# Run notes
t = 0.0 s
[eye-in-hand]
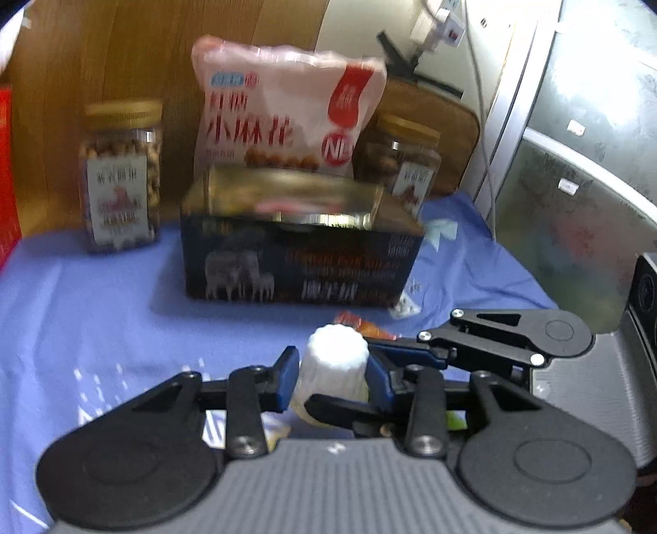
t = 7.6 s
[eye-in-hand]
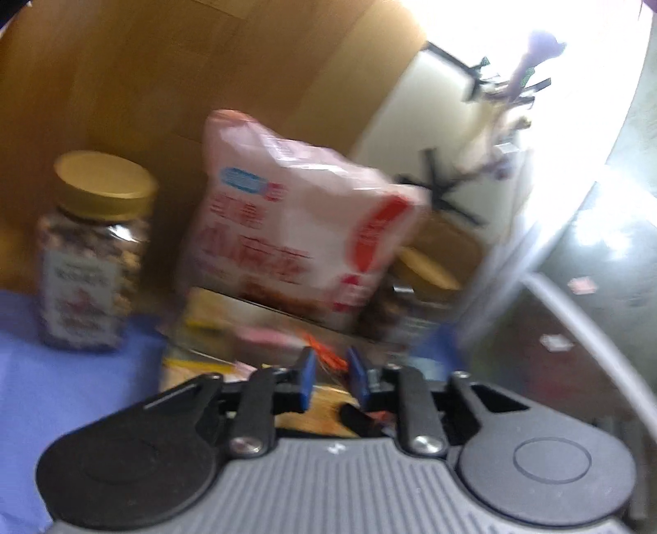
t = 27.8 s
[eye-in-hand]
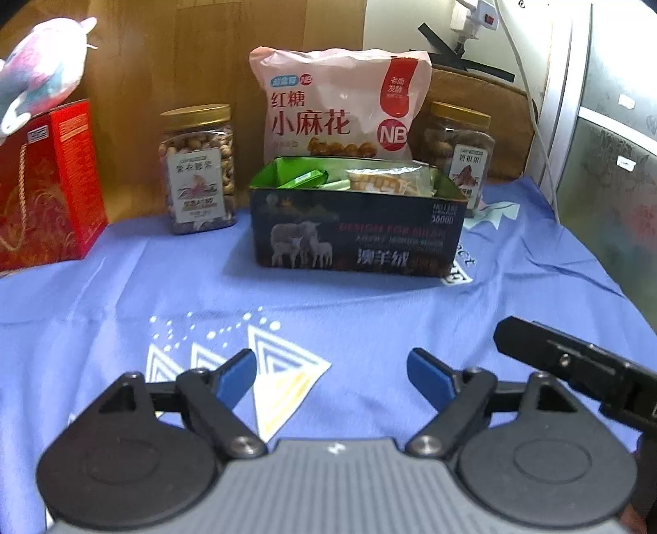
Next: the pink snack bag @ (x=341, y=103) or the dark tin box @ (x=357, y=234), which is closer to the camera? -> dark tin box
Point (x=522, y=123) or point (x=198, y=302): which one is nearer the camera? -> point (x=198, y=302)
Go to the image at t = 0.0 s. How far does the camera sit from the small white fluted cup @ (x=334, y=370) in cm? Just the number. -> 13.5
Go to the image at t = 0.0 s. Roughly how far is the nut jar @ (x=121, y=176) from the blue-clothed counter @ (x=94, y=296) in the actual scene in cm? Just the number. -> 11.7
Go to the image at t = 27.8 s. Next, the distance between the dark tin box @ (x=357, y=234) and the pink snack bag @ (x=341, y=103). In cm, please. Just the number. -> 18.2
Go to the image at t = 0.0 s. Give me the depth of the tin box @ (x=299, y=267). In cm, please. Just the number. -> 24.9
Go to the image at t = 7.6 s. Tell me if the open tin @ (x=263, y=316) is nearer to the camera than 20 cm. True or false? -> false
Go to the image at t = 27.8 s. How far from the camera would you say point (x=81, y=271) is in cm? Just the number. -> 26.4
